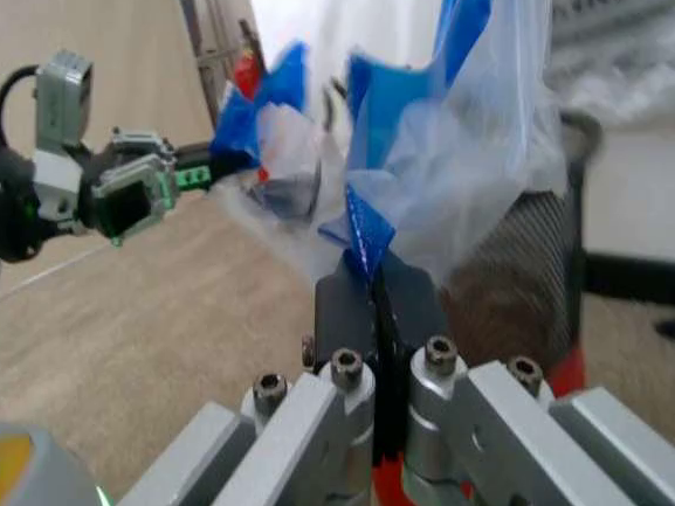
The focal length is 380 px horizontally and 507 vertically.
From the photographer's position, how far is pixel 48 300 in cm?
146.0

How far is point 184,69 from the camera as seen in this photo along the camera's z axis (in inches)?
83.85

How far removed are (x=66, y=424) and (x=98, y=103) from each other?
160.3 centimetres

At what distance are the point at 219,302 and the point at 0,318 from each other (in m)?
1.13

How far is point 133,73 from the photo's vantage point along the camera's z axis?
1981mm

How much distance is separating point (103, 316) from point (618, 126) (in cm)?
128.8

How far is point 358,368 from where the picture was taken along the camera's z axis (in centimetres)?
9.0

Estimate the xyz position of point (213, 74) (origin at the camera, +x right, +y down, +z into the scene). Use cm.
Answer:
(-112.1, -120.8, 340.0)

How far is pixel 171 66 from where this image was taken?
2086 millimetres

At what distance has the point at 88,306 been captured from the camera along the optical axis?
1257mm

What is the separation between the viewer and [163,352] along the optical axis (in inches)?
33.06

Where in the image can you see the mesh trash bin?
(528, 257)

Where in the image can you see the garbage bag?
(469, 173)

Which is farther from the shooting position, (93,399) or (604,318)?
(93,399)

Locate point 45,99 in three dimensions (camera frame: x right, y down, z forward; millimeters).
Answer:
(-203, -80, 255)

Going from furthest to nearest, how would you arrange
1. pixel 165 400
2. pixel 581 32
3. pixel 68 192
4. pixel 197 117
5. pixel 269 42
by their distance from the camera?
1. pixel 197 117
2. pixel 269 42
3. pixel 165 400
4. pixel 581 32
5. pixel 68 192

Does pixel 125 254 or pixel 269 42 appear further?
pixel 125 254

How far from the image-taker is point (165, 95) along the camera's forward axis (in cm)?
208.6

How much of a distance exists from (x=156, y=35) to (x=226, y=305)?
1.62 m
